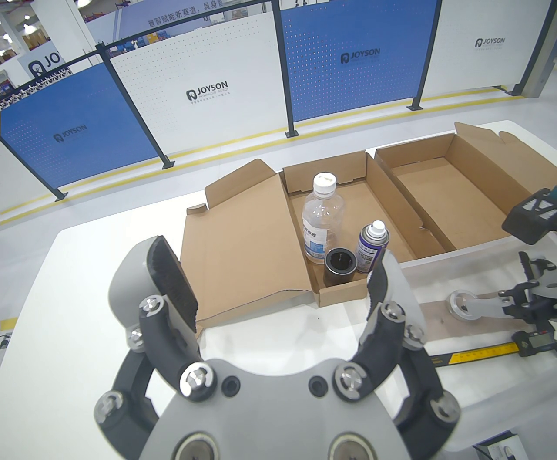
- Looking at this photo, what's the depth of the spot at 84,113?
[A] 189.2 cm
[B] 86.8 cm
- [A]
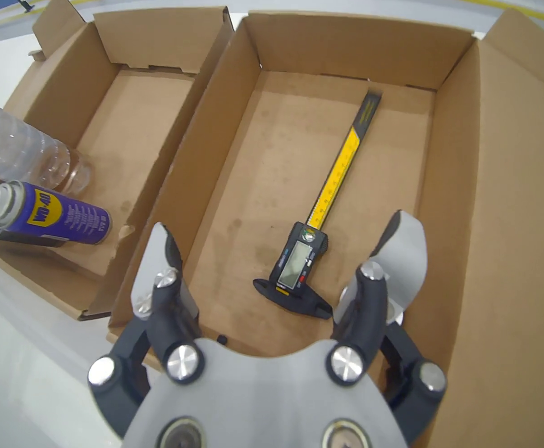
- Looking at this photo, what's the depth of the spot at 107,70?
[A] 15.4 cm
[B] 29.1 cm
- [B]
